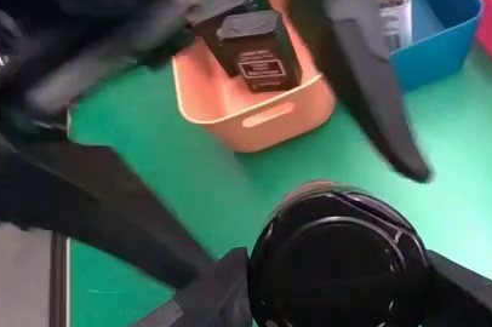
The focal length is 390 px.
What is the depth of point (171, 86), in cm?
49.2
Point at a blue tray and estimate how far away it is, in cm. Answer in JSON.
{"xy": [446, 9], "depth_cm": 38.3}
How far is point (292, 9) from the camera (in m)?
0.125
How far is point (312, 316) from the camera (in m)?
0.096
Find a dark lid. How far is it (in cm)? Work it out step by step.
Location: (338, 269)
Opposite edges: (250, 263), (422, 293)
Size in the image = sqrt((422 - 250)^2 + (293 - 263)^2) = 175 px
Real size: about 4.2 cm
Distance from the camera = focal length * real size / size in the image = 390 * 4.2 / 175 = 9.4 cm
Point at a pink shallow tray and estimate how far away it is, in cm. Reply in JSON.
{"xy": [250, 119], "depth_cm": 34.4}
